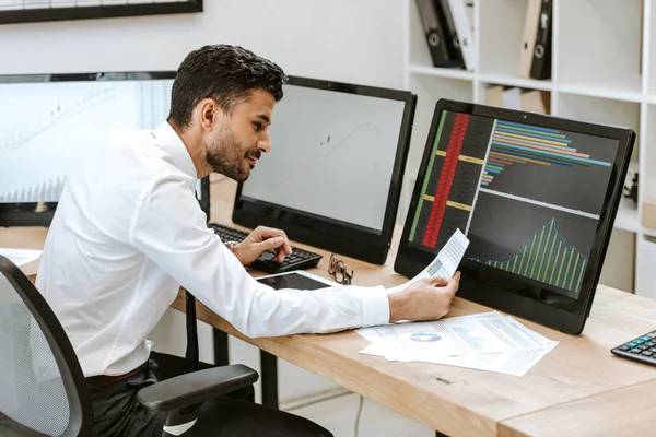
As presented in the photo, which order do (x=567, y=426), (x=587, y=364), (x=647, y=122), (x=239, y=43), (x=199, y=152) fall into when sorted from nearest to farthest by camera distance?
(x=567, y=426), (x=587, y=364), (x=199, y=152), (x=647, y=122), (x=239, y=43)

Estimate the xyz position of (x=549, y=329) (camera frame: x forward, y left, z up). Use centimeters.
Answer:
(185, -42, -21)

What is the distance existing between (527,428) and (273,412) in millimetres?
702

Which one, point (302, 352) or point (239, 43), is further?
point (239, 43)

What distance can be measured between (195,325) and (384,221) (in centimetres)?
52

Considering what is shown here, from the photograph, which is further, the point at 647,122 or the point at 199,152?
the point at 647,122

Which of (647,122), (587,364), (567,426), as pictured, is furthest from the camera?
(647,122)

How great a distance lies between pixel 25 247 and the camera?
8.10ft

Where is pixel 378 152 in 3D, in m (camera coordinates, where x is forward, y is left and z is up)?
(2.29, -0.12, 0.15)

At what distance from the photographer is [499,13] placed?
10.4ft

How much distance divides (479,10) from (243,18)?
772 mm

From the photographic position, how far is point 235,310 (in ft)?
5.87

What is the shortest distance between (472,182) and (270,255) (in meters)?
0.52

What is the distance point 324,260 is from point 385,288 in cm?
28

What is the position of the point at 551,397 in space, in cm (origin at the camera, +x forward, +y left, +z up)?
(153, -35, -28)

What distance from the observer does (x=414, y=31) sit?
11.2 feet

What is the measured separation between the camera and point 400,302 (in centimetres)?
186

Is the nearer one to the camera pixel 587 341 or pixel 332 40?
pixel 587 341

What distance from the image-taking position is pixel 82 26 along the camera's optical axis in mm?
2988

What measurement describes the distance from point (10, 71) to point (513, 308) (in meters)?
1.75

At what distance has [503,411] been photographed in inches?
58.0

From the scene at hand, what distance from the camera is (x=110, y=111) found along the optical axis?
2646mm

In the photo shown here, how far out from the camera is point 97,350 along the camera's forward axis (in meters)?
1.88
